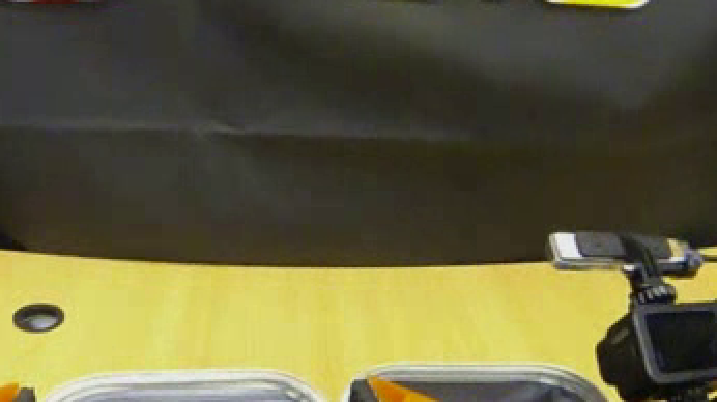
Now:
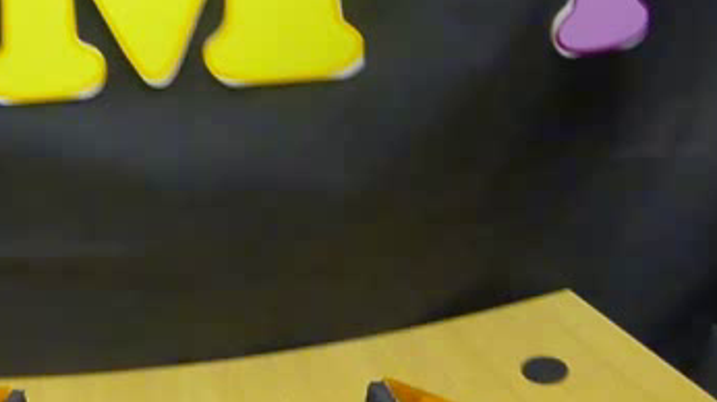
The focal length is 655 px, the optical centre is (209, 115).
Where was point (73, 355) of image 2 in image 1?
[380, 240]
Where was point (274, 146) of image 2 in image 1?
[577, 61]
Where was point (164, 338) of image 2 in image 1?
[453, 233]
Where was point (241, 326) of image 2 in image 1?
[519, 229]
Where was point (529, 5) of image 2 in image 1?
out of view
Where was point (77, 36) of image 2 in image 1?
out of view
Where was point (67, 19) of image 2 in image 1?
out of view
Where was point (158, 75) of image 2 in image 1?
out of view
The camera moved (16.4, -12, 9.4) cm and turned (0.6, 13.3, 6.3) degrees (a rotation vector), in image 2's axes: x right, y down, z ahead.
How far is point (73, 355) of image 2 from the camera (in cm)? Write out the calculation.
Same point in image 1: (380, 240)
Lens distortion: too large to triangulate
Depth by eye ≈ 60.8 cm
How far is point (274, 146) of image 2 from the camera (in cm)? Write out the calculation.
Same point in image 1: (577, 61)
Lens distortion: too large to triangulate
Depth by eye ≈ 57.8 cm
